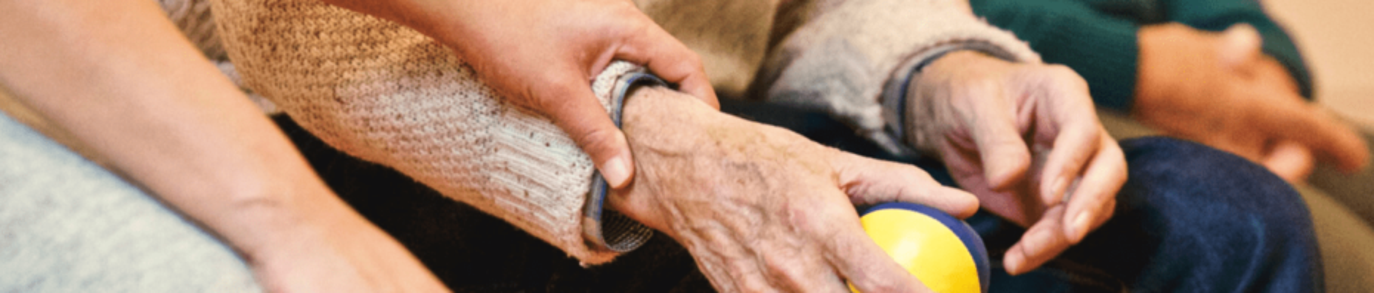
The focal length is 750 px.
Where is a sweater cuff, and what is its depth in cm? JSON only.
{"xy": [594, 206], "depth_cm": 34.2}
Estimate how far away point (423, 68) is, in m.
0.354
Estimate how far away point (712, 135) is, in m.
0.320
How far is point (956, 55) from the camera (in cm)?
44.6
